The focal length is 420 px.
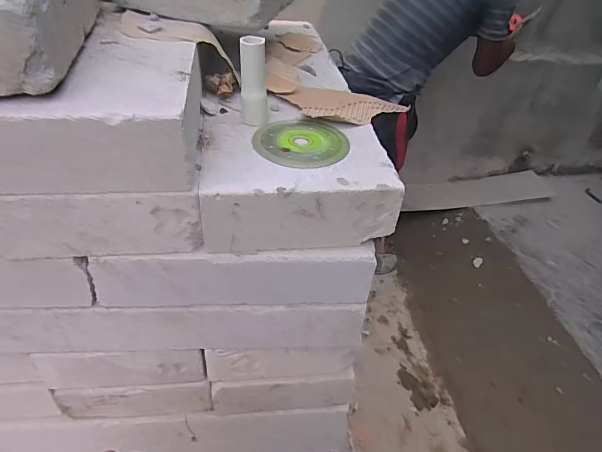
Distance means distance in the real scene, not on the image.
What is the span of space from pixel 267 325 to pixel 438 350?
5.061 feet

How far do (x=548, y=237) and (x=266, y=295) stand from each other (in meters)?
2.068

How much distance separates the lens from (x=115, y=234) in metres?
0.398

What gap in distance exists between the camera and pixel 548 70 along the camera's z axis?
208.6cm

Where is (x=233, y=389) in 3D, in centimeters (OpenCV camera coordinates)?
(-9.3, 22.3, 57.7)

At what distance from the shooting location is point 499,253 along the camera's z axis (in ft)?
6.665

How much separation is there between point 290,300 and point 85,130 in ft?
0.871

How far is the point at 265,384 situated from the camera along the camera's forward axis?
1.895ft

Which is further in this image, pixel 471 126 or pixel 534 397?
pixel 471 126

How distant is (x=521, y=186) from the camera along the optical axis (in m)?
2.311

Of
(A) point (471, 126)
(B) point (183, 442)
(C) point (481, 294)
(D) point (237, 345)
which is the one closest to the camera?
(D) point (237, 345)

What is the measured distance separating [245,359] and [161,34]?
1.339ft

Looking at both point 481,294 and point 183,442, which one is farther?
point 481,294

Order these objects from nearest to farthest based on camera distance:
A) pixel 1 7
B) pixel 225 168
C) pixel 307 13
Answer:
pixel 1 7
pixel 225 168
pixel 307 13

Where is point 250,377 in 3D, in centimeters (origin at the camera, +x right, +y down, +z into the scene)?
(-6.8, 20.3, 56.7)

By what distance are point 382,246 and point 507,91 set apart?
3.222 ft

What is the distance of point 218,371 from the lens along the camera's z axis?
555 mm

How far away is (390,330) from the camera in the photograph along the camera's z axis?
1842mm

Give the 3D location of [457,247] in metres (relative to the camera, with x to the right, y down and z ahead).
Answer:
(0.782, 0.109, 2.113)

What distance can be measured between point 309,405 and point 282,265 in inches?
11.11

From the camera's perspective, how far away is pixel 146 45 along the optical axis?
18.02 inches

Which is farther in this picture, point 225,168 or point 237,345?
point 237,345

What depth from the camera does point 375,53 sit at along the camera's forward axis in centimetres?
146.8
